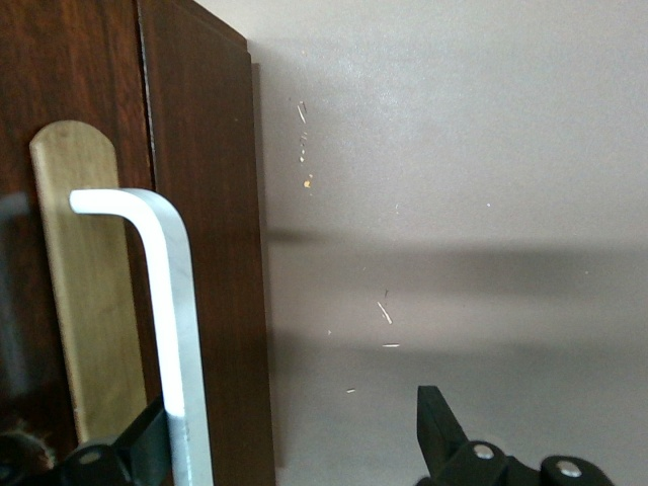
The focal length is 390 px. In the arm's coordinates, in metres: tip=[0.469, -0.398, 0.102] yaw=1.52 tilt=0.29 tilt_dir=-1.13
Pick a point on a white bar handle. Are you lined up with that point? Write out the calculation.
White bar handle: pixel (167, 304)
Where the gripper would land: (353, 302)
Error right in the image ≈ -0.028 m
Error up in the image ≈ 0.054 m
Image right, in the arm's axes = (cos(yaw), sin(yaw)) = (cos(1.52), sin(1.52)) = (0.051, 0.999)
Image up, in the arm's axes = (-sin(yaw), cos(yaw)) = (-0.999, 0.051)
Move = error right · image right + error up · image up = -0.028 · (0.051, 0.999) + 0.054 · (-0.999, 0.051) = (-0.055, -0.025) m
Goal = tip + move = (0.469, -0.398) + (-0.055, -0.025) = (0.414, -0.423) m
Length of the move = √((-0.055)² + (-0.025)²) = 0.060 m
Lined up (within 0.02 m)? 0.060 ≥ 0.02, so no
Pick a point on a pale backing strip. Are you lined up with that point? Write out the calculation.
Pale backing strip: pixel (86, 284)
Where the gripper would land: (353, 302)
Error right in the image ≈ -0.058 m
Error up in the image ≈ 0.058 m
Image right, in the arm's axes = (cos(yaw), sin(yaw)) = (cos(1.52), sin(1.52)) = (0.051, 0.999)
Image up, in the arm's axes = (-sin(yaw), cos(yaw)) = (-0.999, 0.051)
Move = error right · image right + error up · image up = -0.058 · (0.051, 0.999) + 0.058 · (-0.999, 0.051) = (-0.061, -0.055) m
Goal = tip + move = (0.469, -0.398) + (-0.061, -0.055) = (0.408, -0.453) m
Length of the move = √((-0.061)² + (-0.055)²) = 0.082 m
Lined up (within 0.02 m)? 0.082 ≥ 0.02, so no
